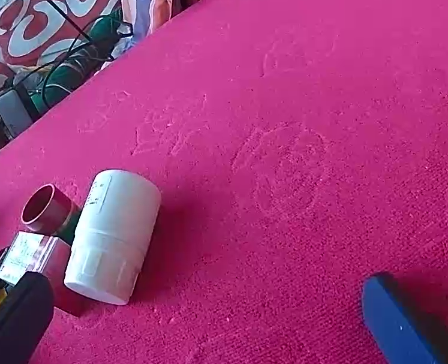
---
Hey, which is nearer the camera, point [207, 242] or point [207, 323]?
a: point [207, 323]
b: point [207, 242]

a: point [207, 323]

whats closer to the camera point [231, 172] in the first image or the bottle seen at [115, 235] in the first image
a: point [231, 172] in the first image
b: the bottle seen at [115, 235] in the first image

b: the bottle seen at [115, 235] in the first image

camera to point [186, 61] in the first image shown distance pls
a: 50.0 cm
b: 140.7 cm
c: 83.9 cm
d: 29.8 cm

d: 29.8 cm

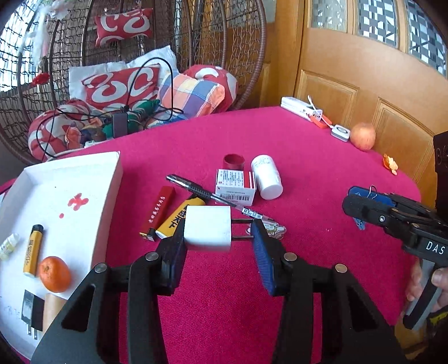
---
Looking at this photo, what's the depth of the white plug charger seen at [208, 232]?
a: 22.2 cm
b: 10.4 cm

b: 10.4 cm

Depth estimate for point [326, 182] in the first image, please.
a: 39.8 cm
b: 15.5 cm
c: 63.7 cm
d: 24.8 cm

b: 15.5 cm

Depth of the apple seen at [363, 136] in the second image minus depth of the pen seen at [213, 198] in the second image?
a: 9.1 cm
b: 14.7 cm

b: 14.7 cm

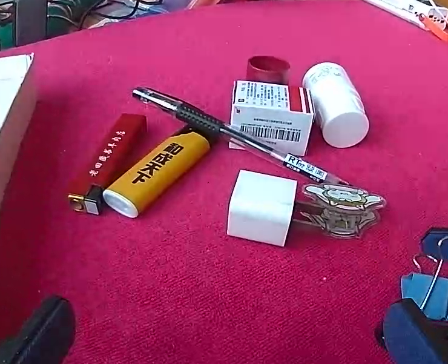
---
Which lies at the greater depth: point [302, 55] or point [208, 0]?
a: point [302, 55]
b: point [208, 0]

b: point [208, 0]

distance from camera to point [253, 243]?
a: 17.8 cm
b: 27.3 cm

a: 17.8 cm

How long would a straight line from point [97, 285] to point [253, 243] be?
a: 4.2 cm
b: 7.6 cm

b: 7.6 cm

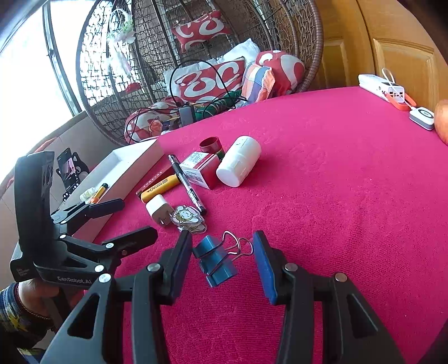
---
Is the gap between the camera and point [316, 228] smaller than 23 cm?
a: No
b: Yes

b: Yes

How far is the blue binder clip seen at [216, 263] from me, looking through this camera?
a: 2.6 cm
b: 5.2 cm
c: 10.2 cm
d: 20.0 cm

c: 10.2 cm

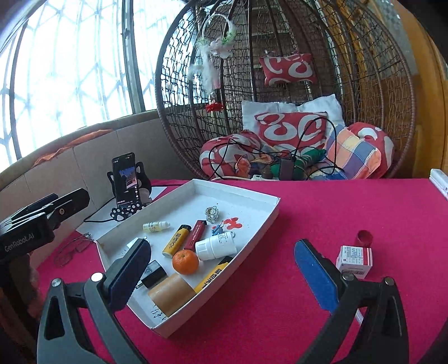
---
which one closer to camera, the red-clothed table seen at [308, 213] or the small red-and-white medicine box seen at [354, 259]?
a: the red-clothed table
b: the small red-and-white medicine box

b: the small red-and-white medicine box

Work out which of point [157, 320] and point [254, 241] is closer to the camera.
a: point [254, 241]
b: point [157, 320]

b: point [157, 320]

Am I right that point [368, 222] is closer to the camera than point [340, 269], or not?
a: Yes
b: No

b: No

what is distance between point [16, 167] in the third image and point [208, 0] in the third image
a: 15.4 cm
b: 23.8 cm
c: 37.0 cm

c: 37.0 cm

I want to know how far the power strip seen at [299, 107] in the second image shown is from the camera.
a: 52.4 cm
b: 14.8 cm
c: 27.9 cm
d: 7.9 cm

a: 52.4 cm

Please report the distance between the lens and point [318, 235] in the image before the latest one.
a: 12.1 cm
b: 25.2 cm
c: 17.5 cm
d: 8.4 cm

a: 12.1 cm

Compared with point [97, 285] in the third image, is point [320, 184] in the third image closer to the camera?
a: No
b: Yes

a: No

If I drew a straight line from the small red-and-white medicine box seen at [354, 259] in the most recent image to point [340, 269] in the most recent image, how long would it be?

2.3 cm

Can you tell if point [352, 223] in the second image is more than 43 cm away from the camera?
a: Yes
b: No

b: No

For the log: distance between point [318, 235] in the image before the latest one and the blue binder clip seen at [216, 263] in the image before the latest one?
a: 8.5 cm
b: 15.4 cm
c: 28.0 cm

a: 8.5 cm

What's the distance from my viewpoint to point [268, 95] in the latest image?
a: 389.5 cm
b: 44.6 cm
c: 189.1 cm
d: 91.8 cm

d: 91.8 cm

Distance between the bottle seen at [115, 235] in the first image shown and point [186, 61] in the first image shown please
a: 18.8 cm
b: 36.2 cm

a: 18.8 cm

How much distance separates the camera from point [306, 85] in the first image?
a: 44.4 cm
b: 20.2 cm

b: 20.2 cm

